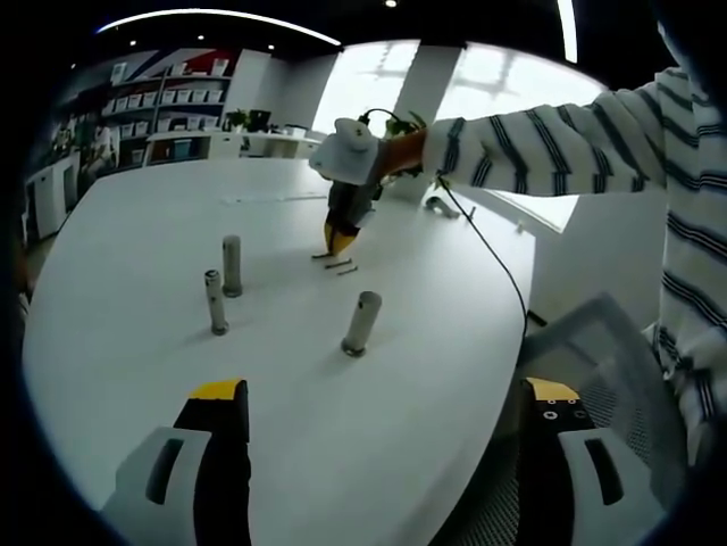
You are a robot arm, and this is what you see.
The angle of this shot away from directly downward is 59 degrees.
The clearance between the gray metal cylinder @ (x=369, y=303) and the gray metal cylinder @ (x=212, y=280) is 111 mm.
